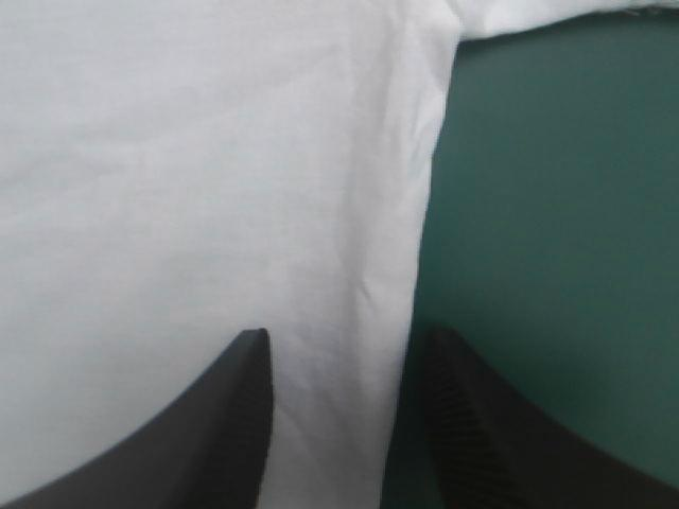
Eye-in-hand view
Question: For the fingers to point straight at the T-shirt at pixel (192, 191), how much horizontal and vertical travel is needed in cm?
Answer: Left 3.8 cm, up 3.6 cm

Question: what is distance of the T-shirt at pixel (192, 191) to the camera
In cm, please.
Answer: ~13.0 cm

